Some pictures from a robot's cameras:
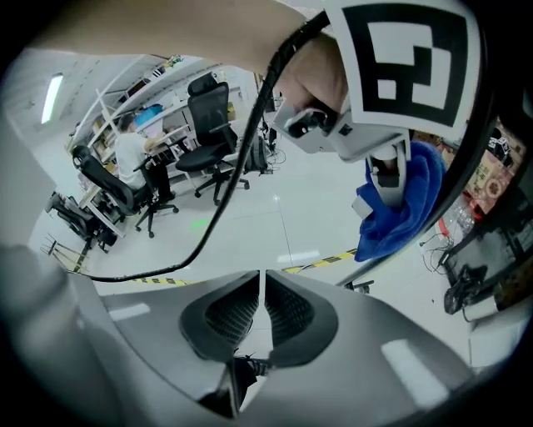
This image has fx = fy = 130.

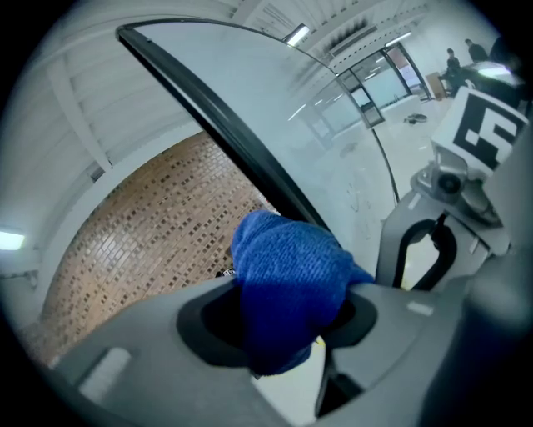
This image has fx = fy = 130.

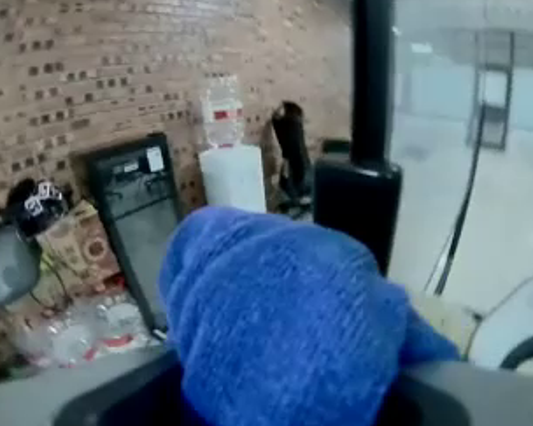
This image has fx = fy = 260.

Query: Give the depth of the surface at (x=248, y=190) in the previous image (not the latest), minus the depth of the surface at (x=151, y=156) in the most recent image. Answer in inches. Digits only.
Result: 23.3
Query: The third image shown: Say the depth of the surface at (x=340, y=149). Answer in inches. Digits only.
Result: 95.5
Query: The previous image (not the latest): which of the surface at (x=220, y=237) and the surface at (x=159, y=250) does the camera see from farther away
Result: surface at (x=220, y=237)
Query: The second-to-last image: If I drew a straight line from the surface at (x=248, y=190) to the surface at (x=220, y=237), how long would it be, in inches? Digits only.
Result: 27.6
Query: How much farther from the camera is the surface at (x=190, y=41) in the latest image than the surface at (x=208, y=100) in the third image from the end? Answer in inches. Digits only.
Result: 19.6
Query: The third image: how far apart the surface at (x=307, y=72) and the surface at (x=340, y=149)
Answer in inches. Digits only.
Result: 30.5
